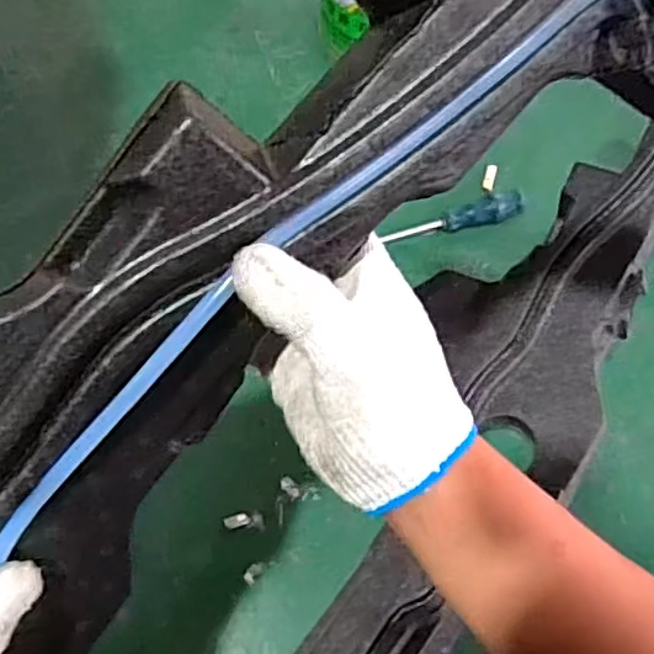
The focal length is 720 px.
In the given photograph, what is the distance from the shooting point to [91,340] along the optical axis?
0.300 metres

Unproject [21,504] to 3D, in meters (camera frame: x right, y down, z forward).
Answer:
(-0.138, 0.081, 0.321)

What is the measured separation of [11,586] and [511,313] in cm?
49.9

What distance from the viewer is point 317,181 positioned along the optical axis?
0.989ft

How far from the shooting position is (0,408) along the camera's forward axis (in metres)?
0.302

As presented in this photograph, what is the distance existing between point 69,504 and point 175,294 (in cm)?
11.7

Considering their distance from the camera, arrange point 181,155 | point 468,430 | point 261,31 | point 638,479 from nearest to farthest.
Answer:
point 181,155 → point 468,430 → point 638,479 → point 261,31

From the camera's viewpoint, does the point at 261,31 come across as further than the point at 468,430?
Yes

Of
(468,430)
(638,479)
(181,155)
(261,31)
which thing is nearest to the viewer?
(181,155)

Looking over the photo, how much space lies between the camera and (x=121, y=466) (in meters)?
0.340

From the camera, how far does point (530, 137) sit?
2.922 feet

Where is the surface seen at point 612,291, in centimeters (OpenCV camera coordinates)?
(25.4, -3.0, 65.1)

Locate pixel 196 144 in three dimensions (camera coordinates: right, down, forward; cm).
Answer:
(-5.2, -7.1, 28.8)

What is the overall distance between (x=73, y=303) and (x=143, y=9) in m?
0.778

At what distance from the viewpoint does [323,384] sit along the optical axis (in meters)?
0.315

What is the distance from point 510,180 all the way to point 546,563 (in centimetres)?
64.4

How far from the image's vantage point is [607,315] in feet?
2.130

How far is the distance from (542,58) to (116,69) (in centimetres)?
74.1

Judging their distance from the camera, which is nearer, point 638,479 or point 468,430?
point 468,430

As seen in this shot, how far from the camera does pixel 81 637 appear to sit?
14.34 inches

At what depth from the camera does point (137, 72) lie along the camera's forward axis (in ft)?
2.991

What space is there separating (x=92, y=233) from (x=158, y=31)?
0.707 meters
